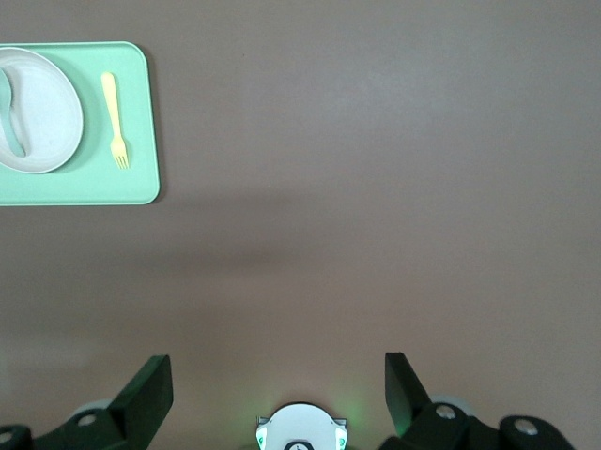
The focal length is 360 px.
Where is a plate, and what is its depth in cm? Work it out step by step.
Location: (42, 108)
Endpoints: (41, 55), (41, 172)
Size in the image = 172 - 55 = 117 px
Actual size ≈ 19.2 cm
Depth = focal length × actual size / size in the image = 360 × 19.2 / 117 = 59.1 cm
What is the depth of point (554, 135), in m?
0.59
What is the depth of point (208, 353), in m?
0.72
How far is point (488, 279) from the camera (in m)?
0.66
